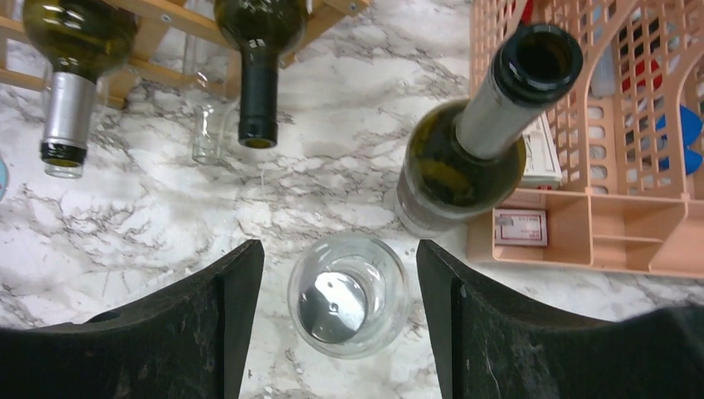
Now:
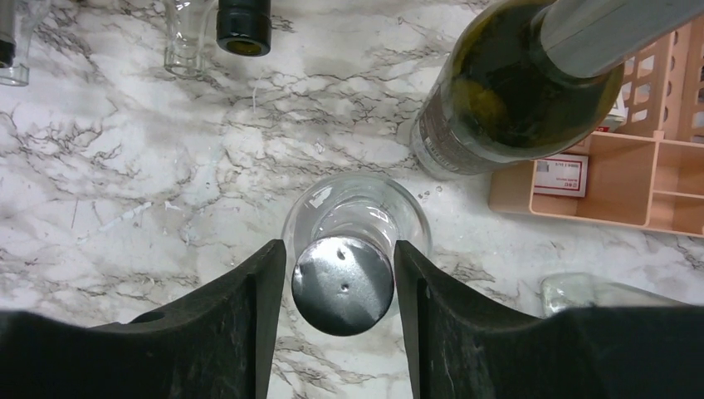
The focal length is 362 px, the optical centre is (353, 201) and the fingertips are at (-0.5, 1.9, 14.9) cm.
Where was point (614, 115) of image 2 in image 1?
[553, 177]
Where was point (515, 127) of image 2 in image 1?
[456, 192]
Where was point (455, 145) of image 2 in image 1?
[420, 208]
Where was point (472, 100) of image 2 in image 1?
[424, 175]
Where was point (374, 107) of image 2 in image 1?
[362, 180]
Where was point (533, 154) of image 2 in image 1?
[477, 210]
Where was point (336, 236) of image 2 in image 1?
[327, 272]
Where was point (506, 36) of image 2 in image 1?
[440, 130]
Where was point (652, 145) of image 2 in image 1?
[585, 198]
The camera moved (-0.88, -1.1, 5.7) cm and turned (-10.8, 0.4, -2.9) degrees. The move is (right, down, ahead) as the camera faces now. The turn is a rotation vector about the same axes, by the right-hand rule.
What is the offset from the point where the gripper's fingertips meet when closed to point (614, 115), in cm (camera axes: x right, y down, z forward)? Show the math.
Match in image 1: (553, 177)
Lens distortion: small
Corrected for the turn = (553, 177) rotated by (10.8, -0.4, 2.9) degrees = (558, 118)
Disparity in x = 558 - 614 = -56 px
Pixels from centre = 558 - 353 = 205 px
Depth = (focal length * move right - pixels from centre * move ahead) / disparity = (362 * (-0.88) - 205 * 5.7) / (-56) = (-318.56 - 1168.5) / (-56) = -1487.06 / (-56) = 26.6 cm
Right of the camera ~ 19.5 cm
Down from the camera ~ -6.4 cm
Offset = (right, down, depth) - fingertips = (19.5, -6.4, 26.6) - (-0.5, 1.9, 14.9) = (20.0, -8.3, 11.7) cm
Between the fingers? no
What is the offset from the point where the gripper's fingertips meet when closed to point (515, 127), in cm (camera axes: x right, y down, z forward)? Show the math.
Match in image 1: (456, 192)
Lens distortion: small
Corrected for the turn = (456, 192) rotated by (10.8, -0.4, 2.9) degrees = (458, 128)
Disparity in x = 458 - 515 = -57 px
Pixels from centre = 458 - 353 = 105 px
Depth = (focal length * move right - pixels from centre * move ahead) / disparity = (362 * (-0.88) - 105 * 5.7) / (-57) = (-318.56 - 598.5) / (-57) = -917.06 / (-57) = 16.1 cm
Right of the camera = (x - centre x) * depth / focal length = (515 - 353) * 16.1 / 362 = 7.2 cm
Down from the camera = (y - centre y) * depth / focal length = (127 - 201) * 16.1 / 362 = -3.3 cm
Offset = (right, down, depth) - fingertips = (7.2, -3.3, 16.1) - (-0.5, 1.9, 14.9) = (7.7, -5.2, 1.2) cm
Between the fingers? no
